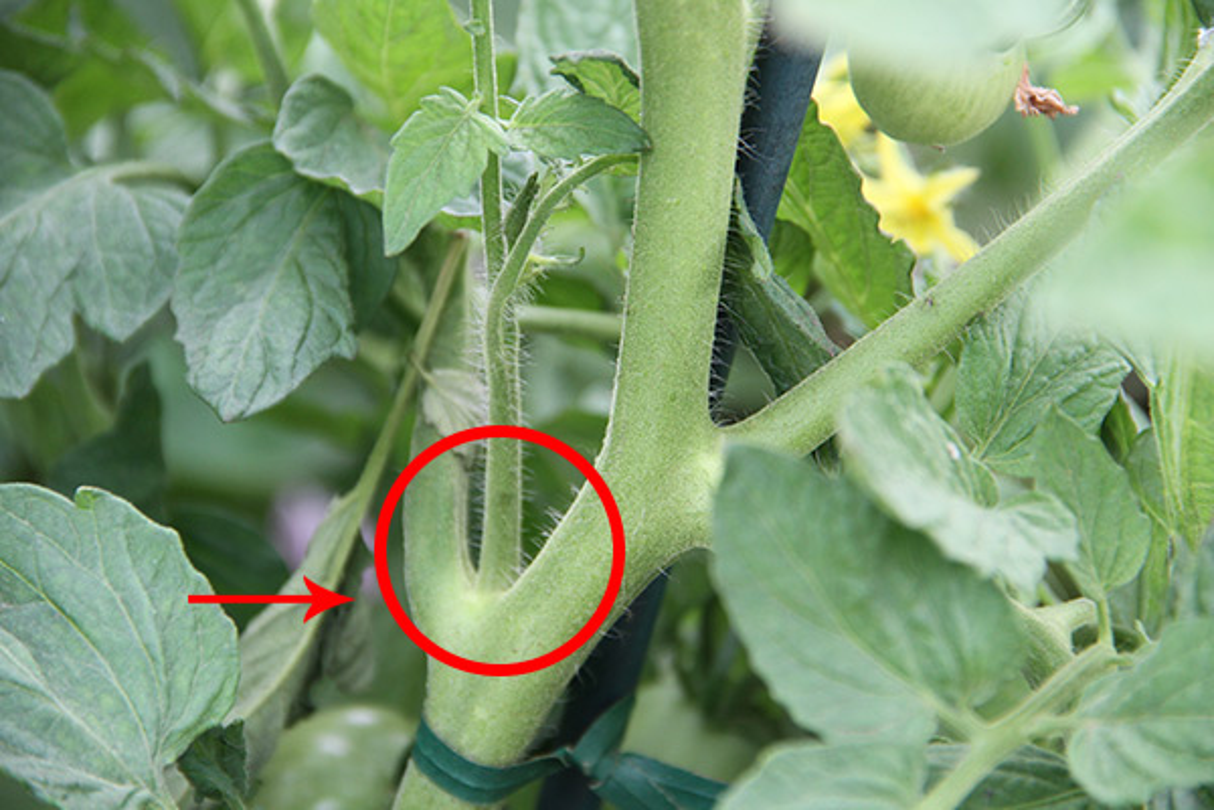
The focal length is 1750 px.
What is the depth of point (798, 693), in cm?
18.6
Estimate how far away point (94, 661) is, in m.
0.230
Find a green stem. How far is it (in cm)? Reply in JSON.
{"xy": [510, 395], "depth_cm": 24.8}
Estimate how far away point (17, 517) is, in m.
0.230
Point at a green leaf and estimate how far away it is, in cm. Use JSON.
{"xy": [852, 606], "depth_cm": 18.8}
